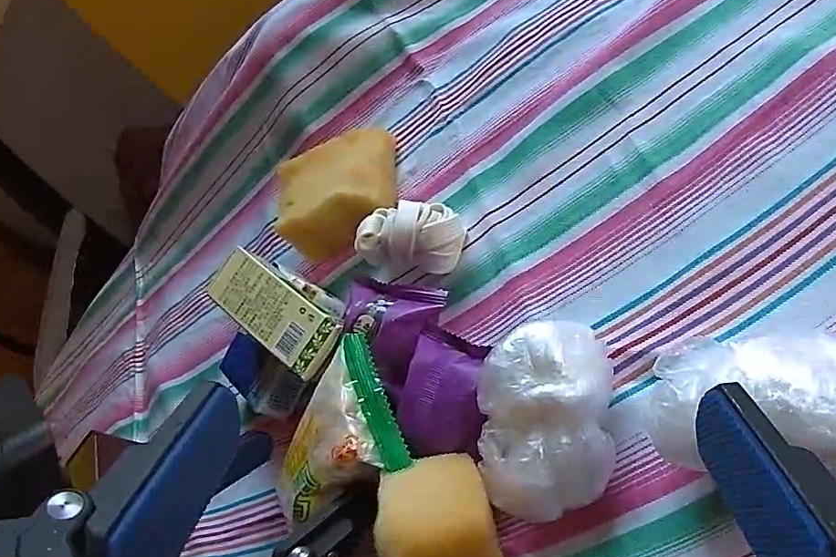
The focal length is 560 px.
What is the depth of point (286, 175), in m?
0.321
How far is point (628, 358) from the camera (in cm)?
19.1
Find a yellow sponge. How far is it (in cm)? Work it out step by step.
Pixel: (341, 180)
Edge pixels: (278, 225), (394, 167)
Span in pixels = sqrt((394 - 278)^2 + (225 - 167)^2) = 130 px
Actual span: about 7.2 cm
Distance = focal length * actual span / span in pixels = 560 * 7.2 / 130 = 31.0 cm
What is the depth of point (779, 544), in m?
0.070
